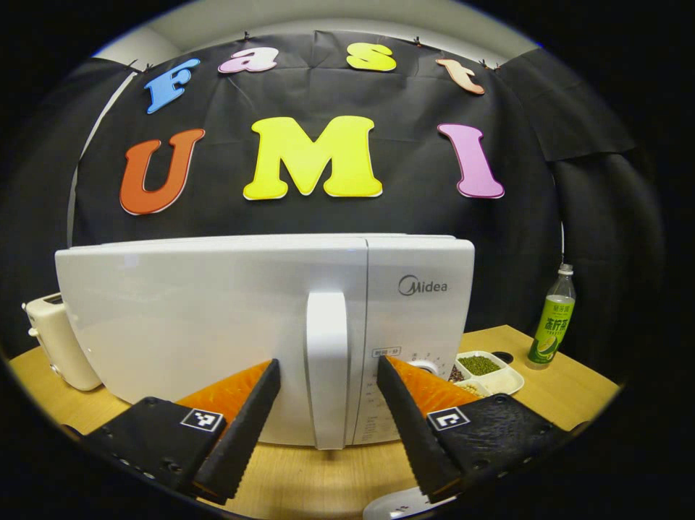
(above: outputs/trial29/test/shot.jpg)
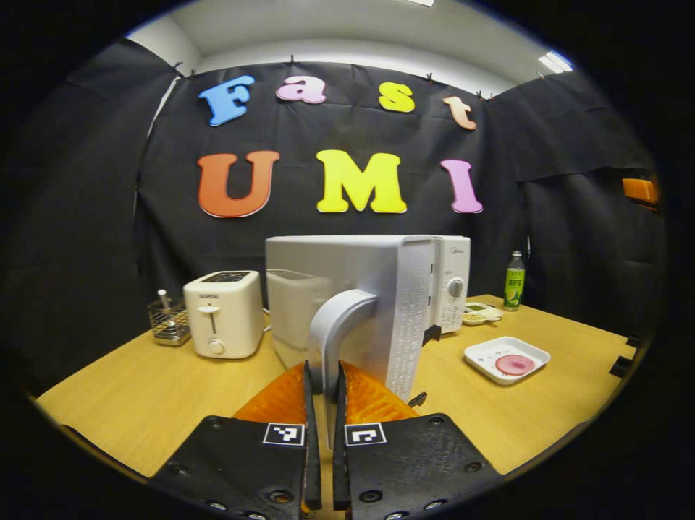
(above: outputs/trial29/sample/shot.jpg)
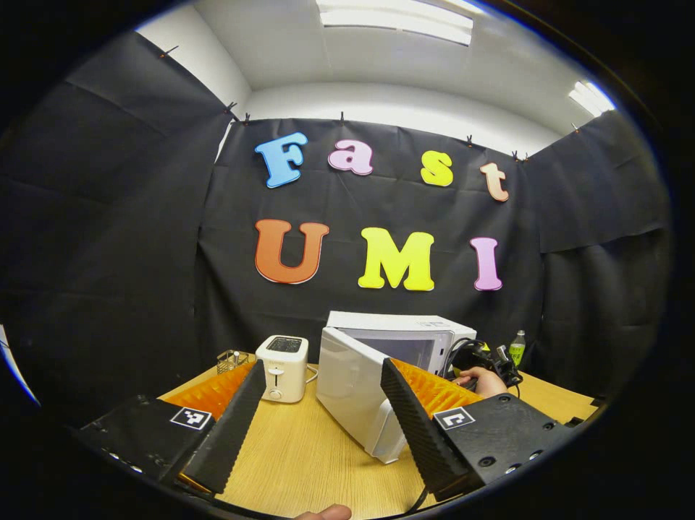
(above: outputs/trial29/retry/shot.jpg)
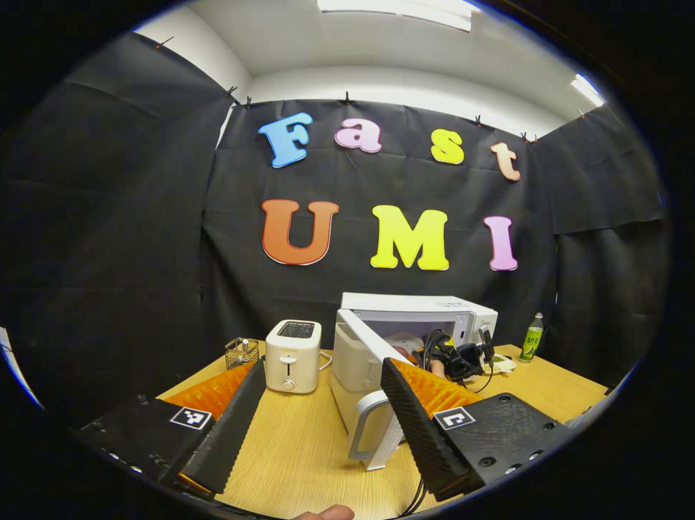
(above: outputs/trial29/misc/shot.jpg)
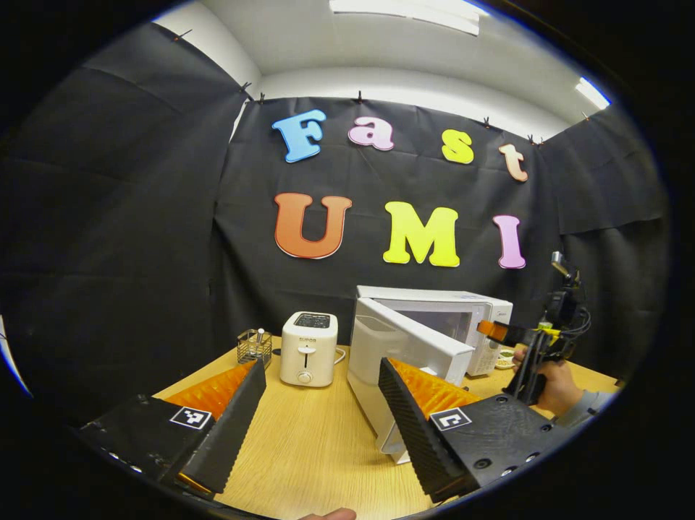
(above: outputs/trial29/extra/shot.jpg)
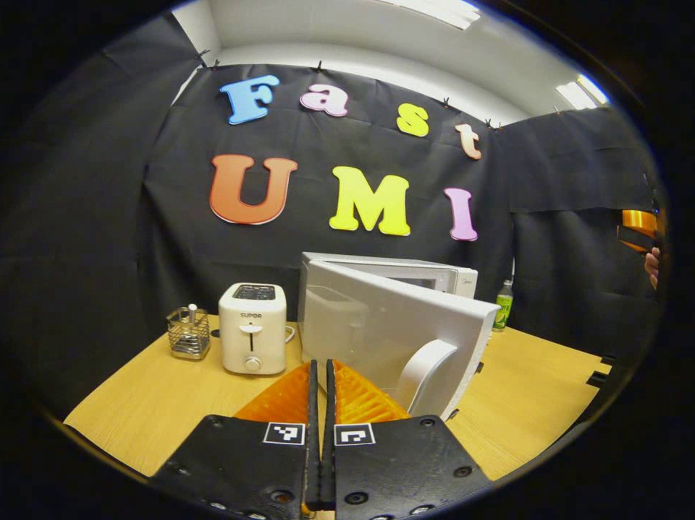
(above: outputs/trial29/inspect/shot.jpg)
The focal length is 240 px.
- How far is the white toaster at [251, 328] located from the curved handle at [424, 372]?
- It comes to 0.297 m.
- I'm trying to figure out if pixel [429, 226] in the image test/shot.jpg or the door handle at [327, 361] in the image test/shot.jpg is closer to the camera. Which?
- The door handle at [327, 361] in the image test/shot.jpg is closer to the camera.
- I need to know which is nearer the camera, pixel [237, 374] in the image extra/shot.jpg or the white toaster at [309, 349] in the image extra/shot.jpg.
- That's pixel [237, 374] in the image extra/shot.jpg.
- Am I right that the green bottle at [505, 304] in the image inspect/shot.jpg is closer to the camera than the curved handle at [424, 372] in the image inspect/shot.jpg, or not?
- no
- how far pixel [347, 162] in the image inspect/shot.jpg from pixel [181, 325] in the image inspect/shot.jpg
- Straight line: 0.870 m.
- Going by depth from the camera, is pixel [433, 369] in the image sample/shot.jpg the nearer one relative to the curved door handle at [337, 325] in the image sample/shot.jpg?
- no
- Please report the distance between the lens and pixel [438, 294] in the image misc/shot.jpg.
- 0.938 m, roughly.
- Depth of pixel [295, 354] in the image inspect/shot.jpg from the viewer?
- About 0.467 m.
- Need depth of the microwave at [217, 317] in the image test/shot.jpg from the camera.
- Its depth is about 0.121 m.
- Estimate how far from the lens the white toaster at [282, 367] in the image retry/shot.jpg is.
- Roughly 0.465 m from the viewpoint.
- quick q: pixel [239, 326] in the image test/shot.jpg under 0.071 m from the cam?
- no
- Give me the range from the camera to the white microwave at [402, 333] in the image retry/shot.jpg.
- Somewhere near 0.534 m.
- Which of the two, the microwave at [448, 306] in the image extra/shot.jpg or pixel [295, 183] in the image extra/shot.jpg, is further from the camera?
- That would be pixel [295, 183] in the image extra/shot.jpg.
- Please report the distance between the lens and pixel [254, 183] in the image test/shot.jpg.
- The camera is 0.535 m from pixel [254, 183] in the image test/shot.jpg.
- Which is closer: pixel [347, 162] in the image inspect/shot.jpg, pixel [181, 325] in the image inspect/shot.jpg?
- Looks like pixel [181, 325] in the image inspect/shot.jpg.
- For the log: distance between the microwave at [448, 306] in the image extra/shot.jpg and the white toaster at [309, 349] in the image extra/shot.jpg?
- My estimate is 0.334 m.
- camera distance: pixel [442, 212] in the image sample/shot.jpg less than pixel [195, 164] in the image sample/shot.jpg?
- no
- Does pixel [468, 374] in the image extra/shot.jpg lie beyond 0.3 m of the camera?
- yes
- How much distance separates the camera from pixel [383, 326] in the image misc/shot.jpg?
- I'd estimate 0.562 m.
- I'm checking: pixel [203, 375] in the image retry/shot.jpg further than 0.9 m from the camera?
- no
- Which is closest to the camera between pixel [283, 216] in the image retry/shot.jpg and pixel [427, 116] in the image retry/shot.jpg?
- Looks like pixel [283, 216] in the image retry/shot.jpg.
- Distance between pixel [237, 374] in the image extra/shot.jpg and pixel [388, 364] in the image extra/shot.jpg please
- About 0.097 m apart.
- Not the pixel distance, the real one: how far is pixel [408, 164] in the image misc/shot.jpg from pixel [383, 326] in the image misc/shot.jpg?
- I get 0.857 m.
